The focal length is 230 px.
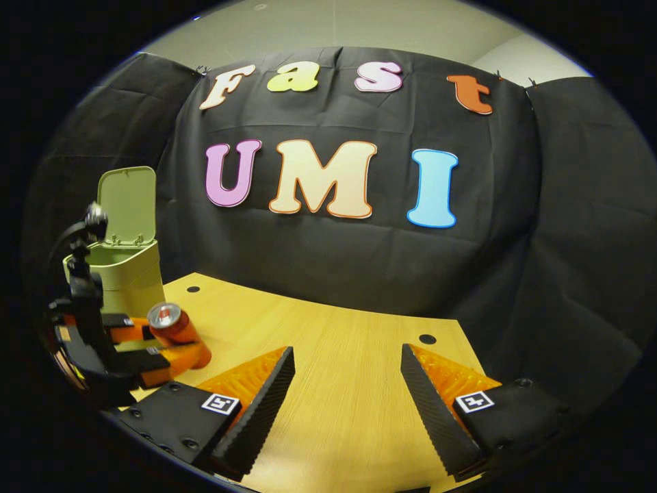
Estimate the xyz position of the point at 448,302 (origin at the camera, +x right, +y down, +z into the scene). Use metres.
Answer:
(0.376, 0.193, 0.614)

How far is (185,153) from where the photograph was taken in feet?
2.483

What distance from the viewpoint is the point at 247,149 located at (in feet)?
2.254

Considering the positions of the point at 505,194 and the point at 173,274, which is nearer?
the point at 505,194

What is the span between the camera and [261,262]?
72.8cm

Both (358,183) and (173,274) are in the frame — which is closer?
(358,183)

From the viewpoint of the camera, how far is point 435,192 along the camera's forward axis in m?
0.562

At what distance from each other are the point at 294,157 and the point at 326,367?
64.2cm

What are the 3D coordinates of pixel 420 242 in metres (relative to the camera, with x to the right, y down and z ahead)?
(0.255, -0.017, 0.591)

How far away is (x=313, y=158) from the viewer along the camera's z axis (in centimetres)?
63.5

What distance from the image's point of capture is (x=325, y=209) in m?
0.645

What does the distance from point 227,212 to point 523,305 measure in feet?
3.501

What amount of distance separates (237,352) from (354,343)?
0.249 metres

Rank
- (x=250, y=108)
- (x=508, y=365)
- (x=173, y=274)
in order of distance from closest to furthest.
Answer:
(x=508, y=365) → (x=250, y=108) → (x=173, y=274)

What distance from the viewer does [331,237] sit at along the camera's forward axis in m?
0.650

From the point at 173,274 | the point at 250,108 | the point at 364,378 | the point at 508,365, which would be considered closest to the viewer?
the point at 364,378

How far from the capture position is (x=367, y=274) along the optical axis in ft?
2.124

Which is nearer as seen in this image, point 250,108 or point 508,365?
point 508,365

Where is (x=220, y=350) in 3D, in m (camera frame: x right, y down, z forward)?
(-0.218, 0.225, 0.362)

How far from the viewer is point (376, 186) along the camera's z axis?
60.7 cm

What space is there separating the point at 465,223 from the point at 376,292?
1.151 feet

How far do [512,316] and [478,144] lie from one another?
0.652 meters

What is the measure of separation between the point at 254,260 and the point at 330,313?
13.07 inches
